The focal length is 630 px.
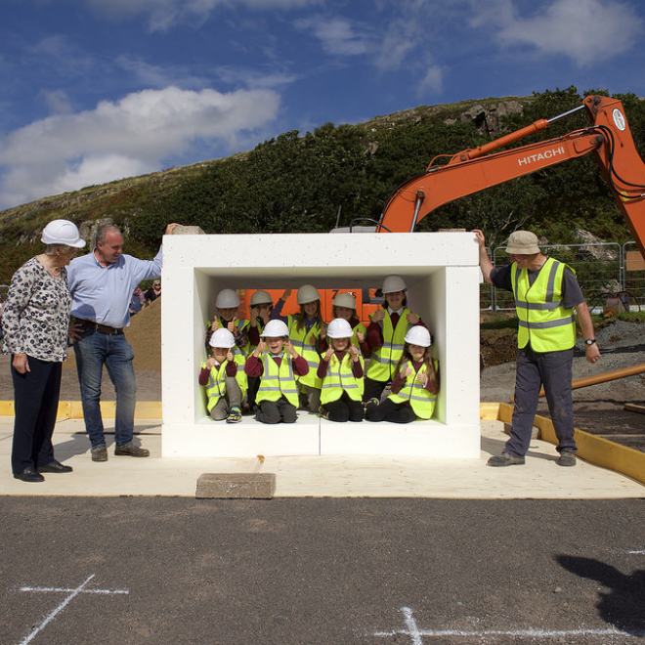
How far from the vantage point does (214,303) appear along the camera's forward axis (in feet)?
22.1

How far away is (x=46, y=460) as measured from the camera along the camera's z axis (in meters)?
5.00

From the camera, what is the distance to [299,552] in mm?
3303

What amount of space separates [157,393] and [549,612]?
936 centimetres

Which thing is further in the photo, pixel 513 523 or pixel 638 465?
pixel 638 465

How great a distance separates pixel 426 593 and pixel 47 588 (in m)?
1.72

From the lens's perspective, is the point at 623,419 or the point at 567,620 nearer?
the point at 567,620

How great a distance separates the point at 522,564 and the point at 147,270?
3.99 meters

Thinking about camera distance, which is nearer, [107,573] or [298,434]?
[107,573]

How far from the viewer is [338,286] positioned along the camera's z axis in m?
7.55

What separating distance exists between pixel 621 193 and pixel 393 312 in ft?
19.9

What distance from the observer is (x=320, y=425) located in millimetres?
5582

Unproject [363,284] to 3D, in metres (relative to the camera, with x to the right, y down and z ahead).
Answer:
(0.49, -0.45, 7.54)

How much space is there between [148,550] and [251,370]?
266 centimetres

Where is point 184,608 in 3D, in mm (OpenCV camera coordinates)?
(-588, 1215, 2670)

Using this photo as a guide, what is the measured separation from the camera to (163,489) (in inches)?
176

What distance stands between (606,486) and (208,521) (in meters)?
2.86

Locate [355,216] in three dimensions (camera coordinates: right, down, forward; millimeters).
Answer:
(2044, -6621, 39219)

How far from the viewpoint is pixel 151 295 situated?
6.44 meters

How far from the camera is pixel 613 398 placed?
10.3 metres

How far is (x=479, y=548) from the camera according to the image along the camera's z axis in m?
3.38

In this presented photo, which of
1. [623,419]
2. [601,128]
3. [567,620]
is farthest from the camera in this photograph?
[601,128]

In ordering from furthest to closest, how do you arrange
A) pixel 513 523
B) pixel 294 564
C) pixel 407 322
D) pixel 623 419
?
pixel 623 419, pixel 407 322, pixel 513 523, pixel 294 564
